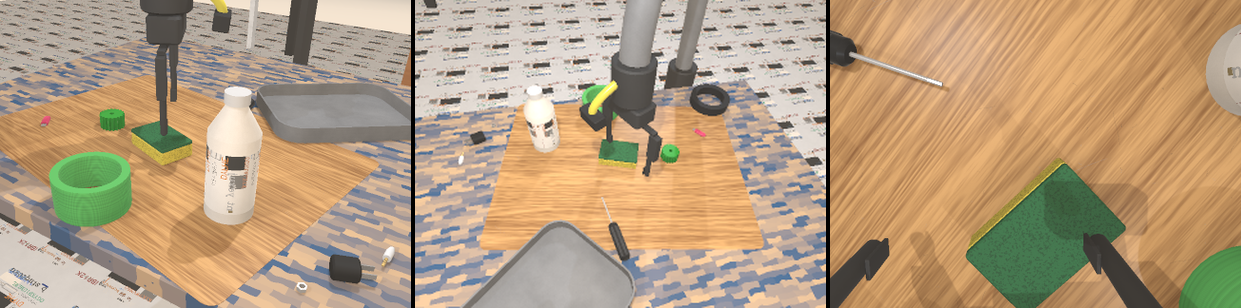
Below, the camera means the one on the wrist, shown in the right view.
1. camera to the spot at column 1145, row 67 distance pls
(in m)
It's about 0.187 m away.
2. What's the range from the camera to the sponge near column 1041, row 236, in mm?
The camera is 170 mm from the sponge near column 1041, row 236.
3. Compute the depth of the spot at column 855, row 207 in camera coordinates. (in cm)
Its depth is about 18.2 cm.
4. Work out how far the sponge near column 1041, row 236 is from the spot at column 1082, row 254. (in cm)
Best guess: 2.8 cm.
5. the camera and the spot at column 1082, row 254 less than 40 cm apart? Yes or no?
yes
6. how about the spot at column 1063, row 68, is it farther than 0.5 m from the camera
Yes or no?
no
